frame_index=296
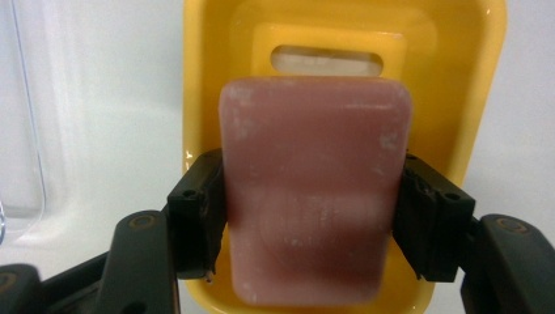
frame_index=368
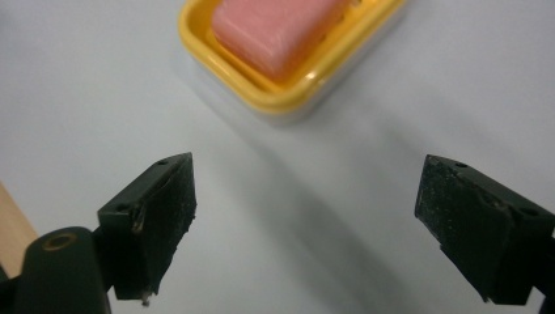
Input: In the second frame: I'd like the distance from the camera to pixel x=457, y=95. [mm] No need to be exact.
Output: 171
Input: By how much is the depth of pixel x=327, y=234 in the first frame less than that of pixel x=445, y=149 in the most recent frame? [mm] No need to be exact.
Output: 88
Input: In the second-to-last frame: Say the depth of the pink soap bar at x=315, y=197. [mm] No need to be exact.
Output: 72
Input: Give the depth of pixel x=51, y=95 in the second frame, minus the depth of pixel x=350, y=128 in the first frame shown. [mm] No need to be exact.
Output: 137
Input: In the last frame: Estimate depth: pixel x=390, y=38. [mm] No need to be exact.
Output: 185
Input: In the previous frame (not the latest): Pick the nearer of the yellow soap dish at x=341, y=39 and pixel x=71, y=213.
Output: yellow soap dish at x=341, y=39
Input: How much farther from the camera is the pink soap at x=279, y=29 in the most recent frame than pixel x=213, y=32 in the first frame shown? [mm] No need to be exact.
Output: 59
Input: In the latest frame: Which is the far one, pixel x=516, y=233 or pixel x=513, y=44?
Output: pixel x=513, y=44
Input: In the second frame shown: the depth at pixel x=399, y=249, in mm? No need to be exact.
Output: 153
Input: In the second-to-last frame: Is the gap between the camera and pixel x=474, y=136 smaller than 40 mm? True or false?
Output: false
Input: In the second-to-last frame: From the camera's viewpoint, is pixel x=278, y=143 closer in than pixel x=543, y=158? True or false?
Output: true
